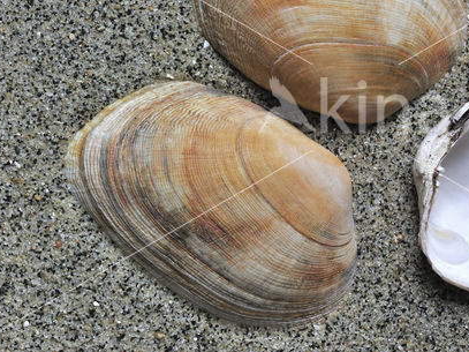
Question: Give me the range from the camera to the point at column 318, row 106. (Unit: cm)
Answer: ~10.8 cm.

Question: What distance separates the seashell at column 219, row 202 from the camera, in cm?
Answer: ~10.4 cm.

Question: What's the distance to the point at column 35, row 218 from the camera position, in cm?
Answer: ~10.9 cm.

